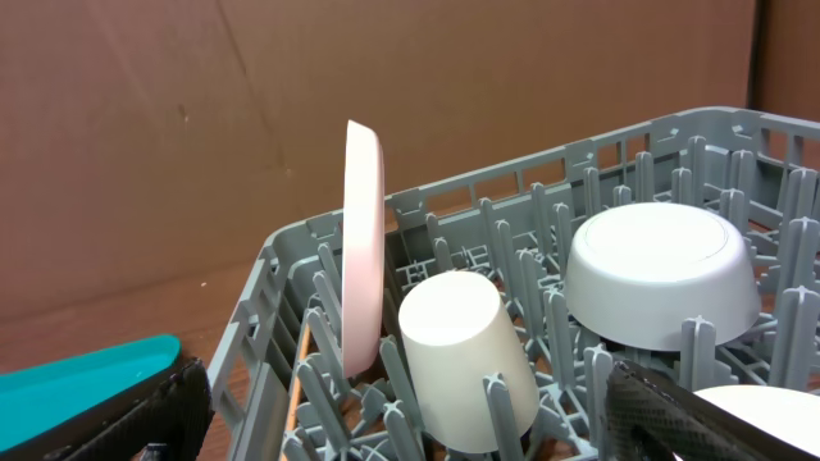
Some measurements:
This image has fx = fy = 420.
Figure out the length of the plate near (363, 224).
(A) 12in
(B) 6in
B
How broad is the plate near (363, 224) (inches)? Round it.
1in.
Camera distance of the plate near (363, 224)?
(A) 4in
(B) 2in
(C) 18in
(D) 9in
D
